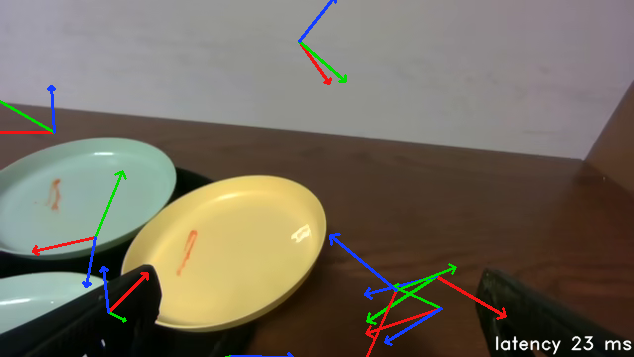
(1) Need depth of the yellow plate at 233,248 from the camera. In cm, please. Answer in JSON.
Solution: {"answer_cm": 31.8}
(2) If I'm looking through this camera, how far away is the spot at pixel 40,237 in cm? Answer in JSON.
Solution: {"answer_cm": 31.2}
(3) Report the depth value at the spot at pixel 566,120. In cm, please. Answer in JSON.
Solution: {"answer_cm": 58.2}
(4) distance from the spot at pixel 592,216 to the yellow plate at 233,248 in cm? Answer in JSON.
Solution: {"answer_cm": 49.6}
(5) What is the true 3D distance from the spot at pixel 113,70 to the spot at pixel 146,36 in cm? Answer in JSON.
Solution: {"answer_cm": 9.1}
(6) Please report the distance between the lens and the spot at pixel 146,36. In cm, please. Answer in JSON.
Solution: {"answer_cm": 52.1}
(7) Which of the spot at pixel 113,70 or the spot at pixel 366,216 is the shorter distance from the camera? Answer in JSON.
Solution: {"answer": "spot at pixel 366,216"}
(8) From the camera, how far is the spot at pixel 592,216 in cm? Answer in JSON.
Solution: {"answer_cm": 45.3}
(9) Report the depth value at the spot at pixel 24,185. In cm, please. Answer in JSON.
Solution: {"answer_cm": 34.9}
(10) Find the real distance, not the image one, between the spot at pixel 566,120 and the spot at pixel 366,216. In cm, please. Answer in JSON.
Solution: {"answer_cm": 46.0}
